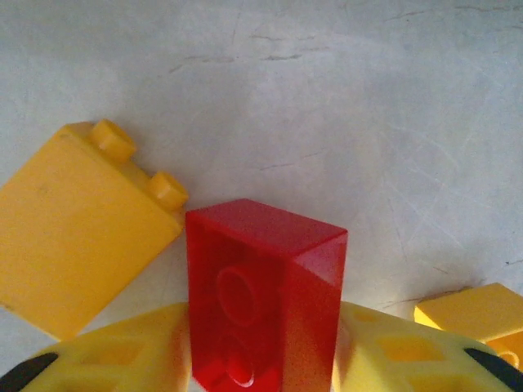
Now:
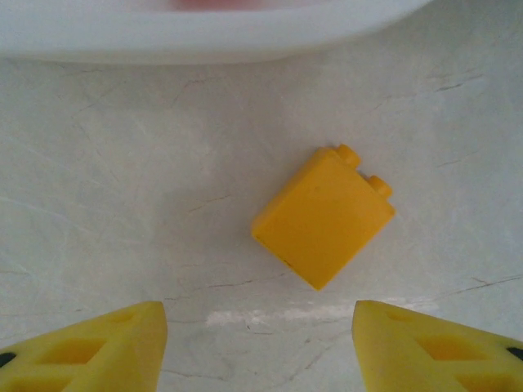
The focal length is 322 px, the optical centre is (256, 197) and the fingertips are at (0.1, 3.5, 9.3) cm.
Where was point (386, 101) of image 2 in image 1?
[188, 65]
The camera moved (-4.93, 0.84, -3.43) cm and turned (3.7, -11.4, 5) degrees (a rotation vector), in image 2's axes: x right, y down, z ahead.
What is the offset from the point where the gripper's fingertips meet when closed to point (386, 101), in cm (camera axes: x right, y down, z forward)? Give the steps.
Match in image 1: (188, 65)
Lens distortion: small
Without the rotation = (188, 65) rotated by (-3.7, 11.4, -5) degrees = (244, 95)
Parallax in x = 244 - 386 = -142 px
Pixels from centre = 244 - 256 = -12 px
Depth = (focal length * move right - pixels from centre * move ahead) / parallax = (322 * (-4.93) - (-12) * (-3.43)) / (-142) = (-1587.46 - 41.16) / (-142) = -1628.62 / (-142) = 11.5 cm
Right of the camera = (x - centre x) * depth / focal length = (386 - 256) * 11.5 / 322 = 4.6 cm
Down from the camera = (y - centre y) * depth / focal length = (101 - 197) * 11.5 / 322 = -3.4 cm
Offset = (right, down, depth) - fingertips = (4.6, -3.4, 11.5) - (0.1, 3.5, 9.3) = (4.5, -6.9, 2.2) cm
Between the fingers? no
